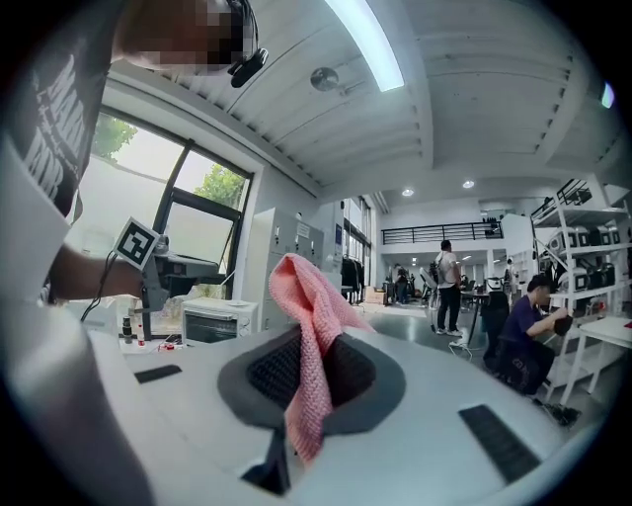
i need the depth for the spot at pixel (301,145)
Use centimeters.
Approximately 172.4 centimeters.

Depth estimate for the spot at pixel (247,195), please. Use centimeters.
Approximately 181.0 centimeters.

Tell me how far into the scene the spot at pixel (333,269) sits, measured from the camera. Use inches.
Approximately 122.0 inches.

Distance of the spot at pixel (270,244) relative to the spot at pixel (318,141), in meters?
Approximately 1.432 meters.

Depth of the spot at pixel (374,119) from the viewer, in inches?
Approximately 48.5 inches.

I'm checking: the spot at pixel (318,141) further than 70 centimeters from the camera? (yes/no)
Yes.

